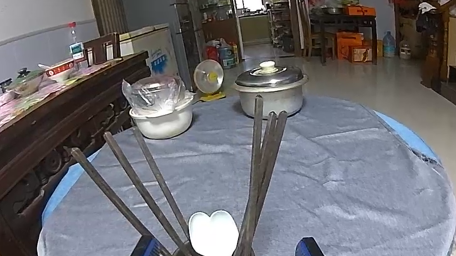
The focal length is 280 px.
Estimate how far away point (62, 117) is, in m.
0.640
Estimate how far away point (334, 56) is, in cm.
403.2
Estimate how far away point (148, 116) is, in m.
0.694
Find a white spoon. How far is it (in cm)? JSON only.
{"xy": [213, 235], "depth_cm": 26.1}
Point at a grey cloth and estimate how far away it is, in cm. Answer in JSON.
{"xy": [349, 185], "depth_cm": 45.7}
